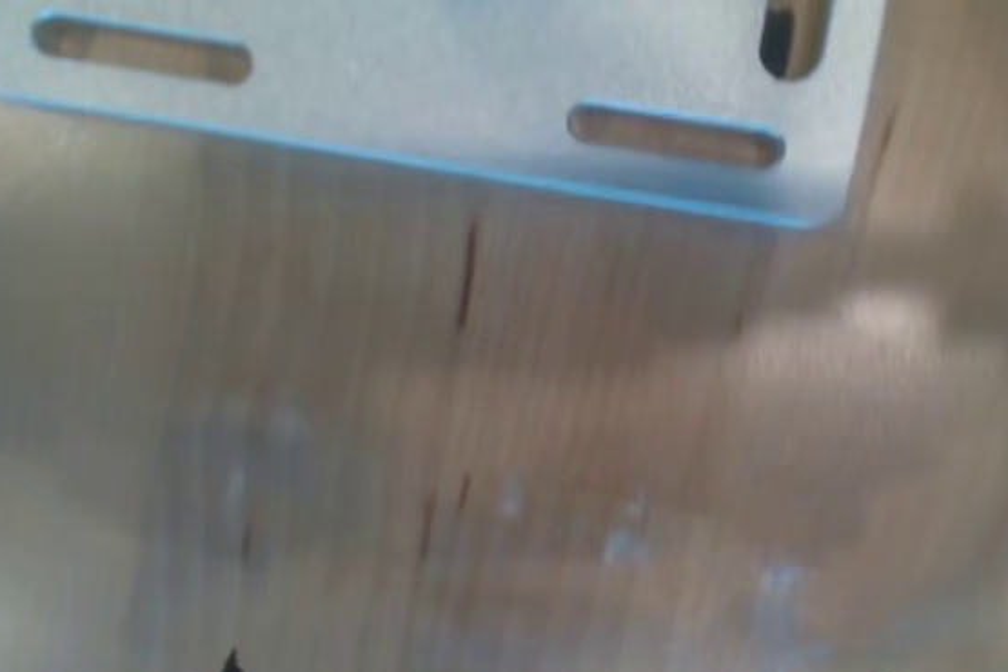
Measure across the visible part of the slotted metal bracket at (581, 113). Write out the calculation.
Real size ≈ 11.2 cm
Opposite edges: (84, 113), (863, 113)
Apparent size = 863 - 84 = 779 px
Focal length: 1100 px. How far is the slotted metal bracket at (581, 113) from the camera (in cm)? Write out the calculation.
Depth = focal length · real size / apparent size = 1100 · 11.2 / 779 = 15.8 cm
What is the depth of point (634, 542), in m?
0.173
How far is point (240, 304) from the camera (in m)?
0.167
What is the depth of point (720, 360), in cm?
16.8
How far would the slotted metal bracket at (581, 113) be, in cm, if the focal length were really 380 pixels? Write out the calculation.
Depth = focal length · real size / apparent size = 380 · 11.2 / 779 = 5.5 cm
